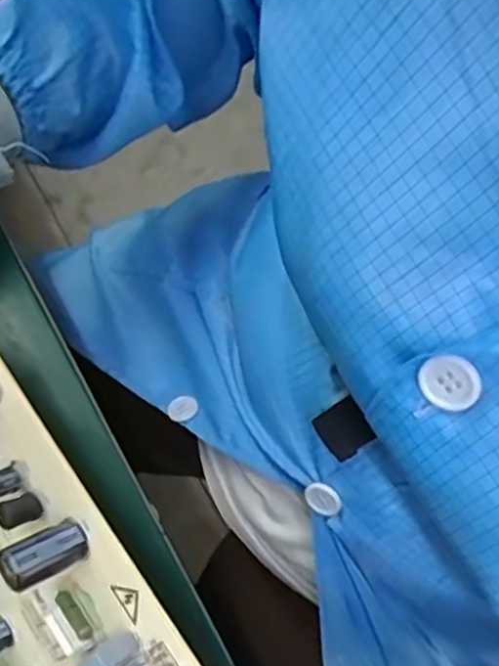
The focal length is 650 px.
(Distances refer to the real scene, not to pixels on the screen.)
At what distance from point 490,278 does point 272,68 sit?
0.352ft

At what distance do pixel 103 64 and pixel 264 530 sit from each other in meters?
0.27

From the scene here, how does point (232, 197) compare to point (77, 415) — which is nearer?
point (77, 415)

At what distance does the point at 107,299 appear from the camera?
19.24 inches

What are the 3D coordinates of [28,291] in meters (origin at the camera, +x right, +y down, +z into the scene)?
(-0.117, -0.020, 0.347)

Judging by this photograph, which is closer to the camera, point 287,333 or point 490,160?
point 490,160

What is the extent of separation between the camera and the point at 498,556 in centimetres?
21.6

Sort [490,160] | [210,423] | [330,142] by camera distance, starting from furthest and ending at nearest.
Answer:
[210,423]
[330,142]
[490,160]

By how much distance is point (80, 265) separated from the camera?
0.52 meters

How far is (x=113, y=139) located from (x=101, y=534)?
26.4 centimetres

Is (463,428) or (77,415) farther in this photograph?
(77,415)

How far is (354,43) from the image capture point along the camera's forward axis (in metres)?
0.23

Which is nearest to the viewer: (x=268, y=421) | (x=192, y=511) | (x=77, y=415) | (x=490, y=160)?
(x=490, y=160)

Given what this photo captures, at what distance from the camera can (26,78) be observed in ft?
1.11

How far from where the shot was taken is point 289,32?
247mm

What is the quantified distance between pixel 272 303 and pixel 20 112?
157mm

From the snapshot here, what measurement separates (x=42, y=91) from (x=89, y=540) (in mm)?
255

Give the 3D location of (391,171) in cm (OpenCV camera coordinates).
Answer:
(4.5, -4.9, 22.9)

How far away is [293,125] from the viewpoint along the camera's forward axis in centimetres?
24.9

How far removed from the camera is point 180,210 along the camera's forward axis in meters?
0.51

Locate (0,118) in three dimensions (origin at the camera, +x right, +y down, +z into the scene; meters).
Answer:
(-0.120, -0.099, 0.328)

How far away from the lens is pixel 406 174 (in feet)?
0.74

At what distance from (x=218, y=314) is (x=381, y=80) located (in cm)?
21.4
